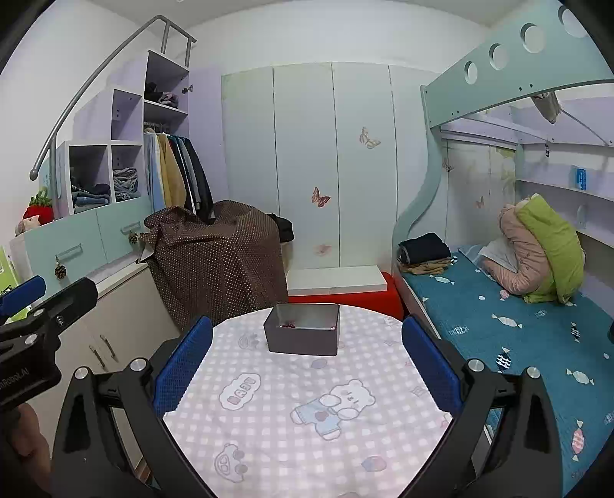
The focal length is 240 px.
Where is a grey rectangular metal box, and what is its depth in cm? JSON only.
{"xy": [303, 330], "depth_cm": 43.7}
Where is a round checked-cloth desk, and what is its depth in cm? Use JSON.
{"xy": [307, 421], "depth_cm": 29.2}
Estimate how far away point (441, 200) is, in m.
1.452
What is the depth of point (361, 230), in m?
1.581
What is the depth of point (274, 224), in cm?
125.7
